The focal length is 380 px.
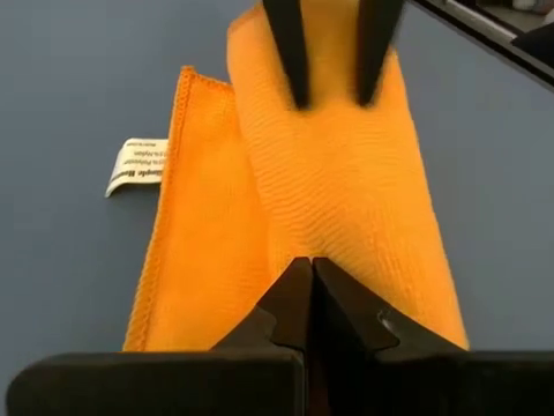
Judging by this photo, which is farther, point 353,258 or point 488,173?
point 488,173

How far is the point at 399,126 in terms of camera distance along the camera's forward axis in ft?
0.424

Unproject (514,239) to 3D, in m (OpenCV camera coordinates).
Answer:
(0.094, 0.013, 0.147)

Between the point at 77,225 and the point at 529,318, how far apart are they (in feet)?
0.554

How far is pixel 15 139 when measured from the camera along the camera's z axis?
0.162 meters

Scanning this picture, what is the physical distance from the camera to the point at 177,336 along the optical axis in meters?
0.119

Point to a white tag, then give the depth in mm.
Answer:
[137,165], 155 mm

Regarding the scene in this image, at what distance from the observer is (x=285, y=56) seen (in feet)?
0.416

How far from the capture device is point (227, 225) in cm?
14.0

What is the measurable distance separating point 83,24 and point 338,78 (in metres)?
0.157

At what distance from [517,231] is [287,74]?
4.33 inches

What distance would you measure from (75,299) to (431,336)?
11.6cm

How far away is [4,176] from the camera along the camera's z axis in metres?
0.152

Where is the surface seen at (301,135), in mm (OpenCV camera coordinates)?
(8, -25, 128)

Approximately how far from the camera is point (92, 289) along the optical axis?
0.425 feet

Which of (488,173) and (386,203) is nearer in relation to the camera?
(386,203)

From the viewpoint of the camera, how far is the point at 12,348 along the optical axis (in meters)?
0.118
